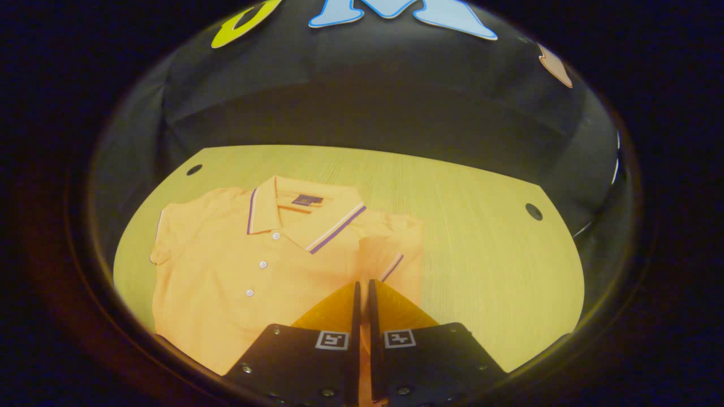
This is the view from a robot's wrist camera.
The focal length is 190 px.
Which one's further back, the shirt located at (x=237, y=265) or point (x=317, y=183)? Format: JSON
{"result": "point (x=317, y=183)"}

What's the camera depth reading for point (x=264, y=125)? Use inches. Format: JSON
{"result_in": 14}

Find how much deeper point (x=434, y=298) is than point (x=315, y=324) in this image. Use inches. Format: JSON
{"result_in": 3}

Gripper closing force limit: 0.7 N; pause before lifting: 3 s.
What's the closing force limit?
0.7 N

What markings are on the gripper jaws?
Each jaw has a small black-and-white square marker.

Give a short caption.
Gripper over a polo shirt

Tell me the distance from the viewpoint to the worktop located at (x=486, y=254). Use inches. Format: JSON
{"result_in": 8}

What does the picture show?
A gripper's two jaws point toward a yellow-orange polo shirt lying on a yellowish table, with a dark backdrop behind it.

